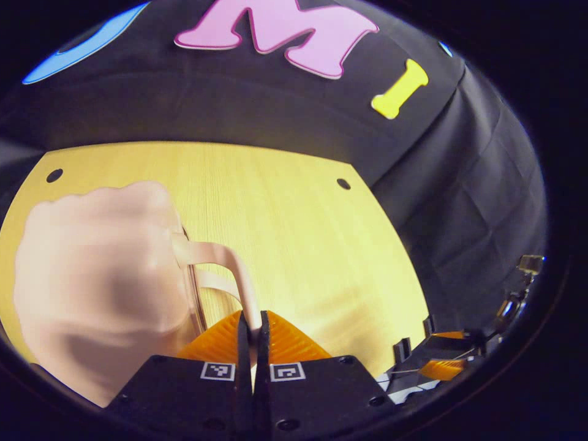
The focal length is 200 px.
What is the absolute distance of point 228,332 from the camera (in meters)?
0.095

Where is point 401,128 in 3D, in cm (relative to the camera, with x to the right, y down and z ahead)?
(39.4, -35.2, 53.9)

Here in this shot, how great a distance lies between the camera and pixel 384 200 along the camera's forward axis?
76.2 cm

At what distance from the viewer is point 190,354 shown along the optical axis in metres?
0.066

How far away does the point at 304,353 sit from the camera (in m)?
0.082

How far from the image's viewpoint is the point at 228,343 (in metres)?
0.084

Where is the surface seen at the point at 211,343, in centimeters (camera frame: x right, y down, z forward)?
(-4.1, 7.7, 8.0)

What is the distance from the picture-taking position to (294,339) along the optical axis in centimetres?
9.8

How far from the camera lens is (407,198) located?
0.717 m

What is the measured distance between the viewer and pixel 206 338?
85 millimetres
